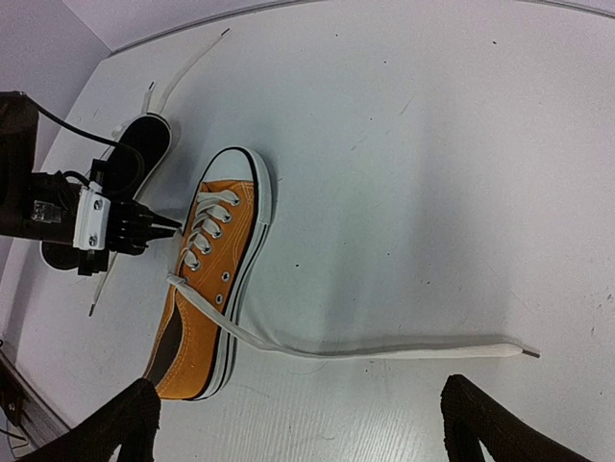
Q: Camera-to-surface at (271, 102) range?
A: 38.1 cm
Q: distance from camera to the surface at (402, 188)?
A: 28.8 cm
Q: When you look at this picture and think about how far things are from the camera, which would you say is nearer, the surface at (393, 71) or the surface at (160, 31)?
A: The surface at (393, 71)
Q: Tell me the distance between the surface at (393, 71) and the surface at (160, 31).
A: 58.1 cm
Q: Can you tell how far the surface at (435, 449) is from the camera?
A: 20.4 cm
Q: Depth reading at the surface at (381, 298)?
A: 26.2 cm
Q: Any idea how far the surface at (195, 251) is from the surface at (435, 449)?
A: 25.3 cm
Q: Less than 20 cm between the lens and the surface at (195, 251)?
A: Nope
